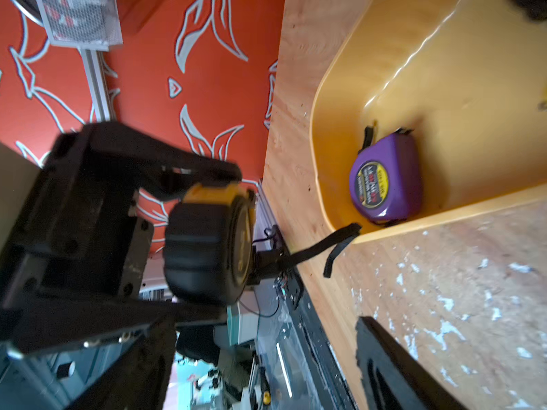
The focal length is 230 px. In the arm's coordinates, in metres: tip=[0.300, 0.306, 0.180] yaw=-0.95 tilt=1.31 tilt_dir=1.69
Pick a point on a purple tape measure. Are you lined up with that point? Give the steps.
Purple tape measure: pixel (386, 177)
Going straight down, the gripper lands at: (526, 290)
Error right in the picture ≈ -0.072 m
Error up in the picture ≈ 0.073 m
Picture right, in the arm's axes = (cos(yaw), sin(yaw)) = (cos(-0.95), sin(-0.95)) = (0.582, -0.813)
Picture up, in the arm's axes = (-sin(yaw), cos(yaw)) = (0.813, 0.582)
Move = error right × picture right + error up × picture up = -0.072 × (0.582, -0.813) + 0.073 × (0.813, 0.582) = (0.017, 0.101) m
Target = tip + move = (0.300, 0.306) + (0.017, 0.101) = (0.317, 0.407) m
Distance to move = √(0.017² + 0.101²) = 0.102 m
Lined up (within 0.02 m)? 0.102 ≥ 0.02, so no
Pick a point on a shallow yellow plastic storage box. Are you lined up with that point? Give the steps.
Shallow yellow plastic storage box: pixel (445, 69)
Going straight down, the gripper lands at: (526, 290)
Error right in the picture ≈ -0.043 m
Error up in the picture ≈ 0.153 m
Picture right, in the arm's axes = (cos(yaw), sin(yaw)) = (cos(-0.95), sin(-0.95)) = (0.582, -0.813)
Picture up, in the arm's axes = (-sin(yaw), cos(yaw)) = (0.813, 0.582)
Move = error right × picture right + error up × picture up = -0.043 × (0.582, -0.813) + 0.153 × (0.813, 0.582) = (0.099, 0.124) m
Target = tip + move = (0.300, 0.306) + (0.099, 0.124) = (0.399, 0.430) m
Distance to move = √(0.099² + 0.124²) = 0.159 m
Lined up (within 0.02 m)? 0.159 ≥ 0.02, so no
